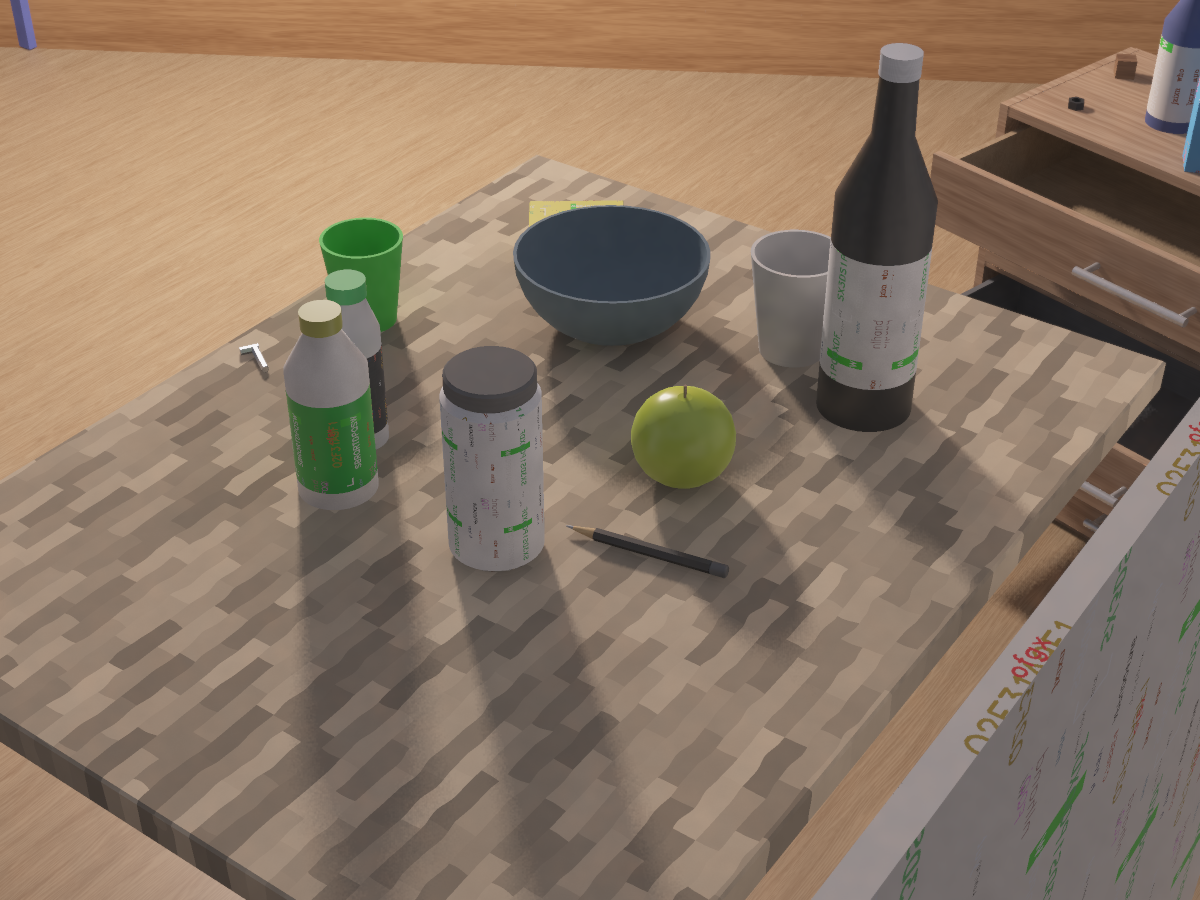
Is the spot at pixel (665, 193) more remote from the camera than the jar at (493, 458)? yes
Is the spot at pixel (506, 364) more remote from the camera than the cup at (790, 296)? no
Is the spot at pixel (550, 672) more remote from the camera than the spot at pixel (851, 401)? no
Is the bottle at (879, 262) more remote from the camera than the spot at pixel (254, 150)? no
Is the spot at pixel (661, 438) more remote from the camera than the spot at pixel (512, 333)? no
How far do you reckon the bottle at (879, 262) is from the jar at (493, 458)? Use feet. Reply in plain English. About 1.1 ft, straight-line.
